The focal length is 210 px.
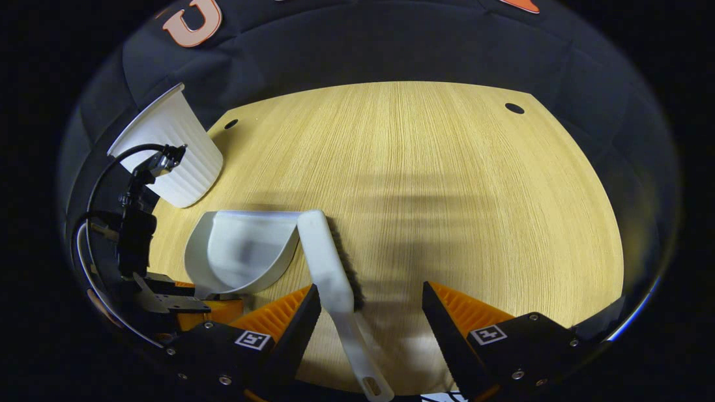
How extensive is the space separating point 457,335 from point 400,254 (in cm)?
11.8

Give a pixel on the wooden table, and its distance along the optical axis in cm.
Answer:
[466, 186], 21.1 cm

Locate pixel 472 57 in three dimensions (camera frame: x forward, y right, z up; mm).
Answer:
(257, 213, 306)

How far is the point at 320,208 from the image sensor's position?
23.3 centimetres

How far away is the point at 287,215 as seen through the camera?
0.223 m

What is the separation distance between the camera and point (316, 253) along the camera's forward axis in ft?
0.562

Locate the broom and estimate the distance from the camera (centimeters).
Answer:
[330,264], 16.4 centimeters

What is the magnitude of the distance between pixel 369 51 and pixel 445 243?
1.278ft

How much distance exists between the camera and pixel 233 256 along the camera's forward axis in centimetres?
21.8

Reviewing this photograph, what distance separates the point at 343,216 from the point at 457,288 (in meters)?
0.142

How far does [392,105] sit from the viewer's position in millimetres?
321

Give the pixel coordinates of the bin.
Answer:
[189,170]

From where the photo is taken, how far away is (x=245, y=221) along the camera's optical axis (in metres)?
0.239

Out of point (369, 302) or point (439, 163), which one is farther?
point (439, 163)

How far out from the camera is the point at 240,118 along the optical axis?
16.79 inches

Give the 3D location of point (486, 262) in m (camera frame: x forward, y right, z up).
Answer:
(0.161, 0.120, -0.067)

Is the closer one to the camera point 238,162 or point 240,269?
point 240,269

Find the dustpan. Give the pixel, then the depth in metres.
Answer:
[238,251], 0.220 metres

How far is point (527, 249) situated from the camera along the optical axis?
15.1 centimetres

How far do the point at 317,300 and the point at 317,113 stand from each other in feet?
1.127

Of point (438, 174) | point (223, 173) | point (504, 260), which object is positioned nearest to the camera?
point (504, 260)
